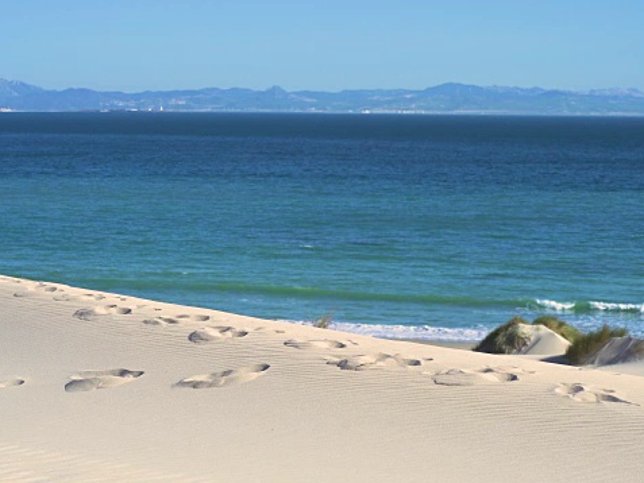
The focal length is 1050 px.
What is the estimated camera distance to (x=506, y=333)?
48.5 feet

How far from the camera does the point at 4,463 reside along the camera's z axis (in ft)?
24.3

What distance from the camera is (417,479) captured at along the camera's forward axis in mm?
6914

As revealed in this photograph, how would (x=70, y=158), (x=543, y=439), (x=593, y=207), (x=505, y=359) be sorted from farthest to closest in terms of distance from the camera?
1. (x=70, y=158)
2. (x=593, y=207)
3. (x=505, y=359)
4. (x=543, y=439)

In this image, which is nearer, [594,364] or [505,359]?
[505,359]

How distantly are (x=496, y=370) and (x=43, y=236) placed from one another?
23.2 metres

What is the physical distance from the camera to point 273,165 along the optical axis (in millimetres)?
64921

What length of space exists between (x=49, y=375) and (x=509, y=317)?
11.8m

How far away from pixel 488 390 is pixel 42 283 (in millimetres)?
8628

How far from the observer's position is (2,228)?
3242 centimetres

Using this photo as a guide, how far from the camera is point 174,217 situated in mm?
35226

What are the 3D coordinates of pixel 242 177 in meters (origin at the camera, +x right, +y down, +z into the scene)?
(-4.07, -3.28, 53.81)

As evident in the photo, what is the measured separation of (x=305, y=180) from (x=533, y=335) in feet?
125

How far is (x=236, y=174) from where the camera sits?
5585cm

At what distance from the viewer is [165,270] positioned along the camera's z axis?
82.9 feet

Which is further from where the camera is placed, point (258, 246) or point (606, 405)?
point (258, 246)

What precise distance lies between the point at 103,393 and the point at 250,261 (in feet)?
56.0

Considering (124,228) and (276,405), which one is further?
(124,228)

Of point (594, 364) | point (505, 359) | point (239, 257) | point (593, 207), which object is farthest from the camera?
point (593, 207)

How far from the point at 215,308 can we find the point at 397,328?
12.8ft

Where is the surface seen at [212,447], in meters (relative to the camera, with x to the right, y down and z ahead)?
(-0.80, 1.50, 7.68)

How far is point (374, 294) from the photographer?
72.8 feet

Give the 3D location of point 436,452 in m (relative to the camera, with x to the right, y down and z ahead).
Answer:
(0.81, 1.50, 7.45)
